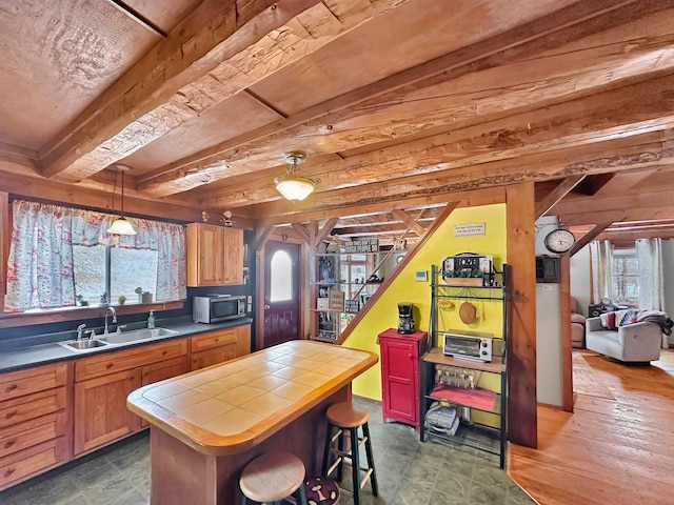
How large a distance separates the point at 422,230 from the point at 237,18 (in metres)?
3.47

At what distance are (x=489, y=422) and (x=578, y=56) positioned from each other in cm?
299

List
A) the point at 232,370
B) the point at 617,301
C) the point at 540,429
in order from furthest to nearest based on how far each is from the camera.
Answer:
1. the point at 617,301
2. the point at 540,429
3. the point at 232,370

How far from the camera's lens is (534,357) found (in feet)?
8.55

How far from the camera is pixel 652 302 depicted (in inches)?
250

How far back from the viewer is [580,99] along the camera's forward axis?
166cm

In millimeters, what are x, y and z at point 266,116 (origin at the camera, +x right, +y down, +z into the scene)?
(-414, -806, 1750)

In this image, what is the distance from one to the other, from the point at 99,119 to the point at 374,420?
3354 millimetres

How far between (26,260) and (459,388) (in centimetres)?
401

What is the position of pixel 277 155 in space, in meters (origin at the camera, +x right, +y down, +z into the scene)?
(-0.41, -0.67, 2.04)

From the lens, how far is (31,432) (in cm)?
213

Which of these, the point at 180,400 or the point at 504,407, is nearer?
the point at 180,400

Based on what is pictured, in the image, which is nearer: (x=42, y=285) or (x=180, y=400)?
(x=180, y=400)

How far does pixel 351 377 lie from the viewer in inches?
72.8

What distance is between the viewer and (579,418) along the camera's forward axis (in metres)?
3.11

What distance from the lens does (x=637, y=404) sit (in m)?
3.42

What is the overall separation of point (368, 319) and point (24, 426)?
3.04m

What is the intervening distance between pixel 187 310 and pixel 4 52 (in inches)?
121

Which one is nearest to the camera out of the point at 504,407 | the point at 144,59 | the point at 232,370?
the point at 144,59

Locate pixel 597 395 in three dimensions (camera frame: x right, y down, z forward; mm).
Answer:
(3236, 1772, 3678)

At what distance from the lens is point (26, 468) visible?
2.10m

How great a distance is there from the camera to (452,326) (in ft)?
9.93
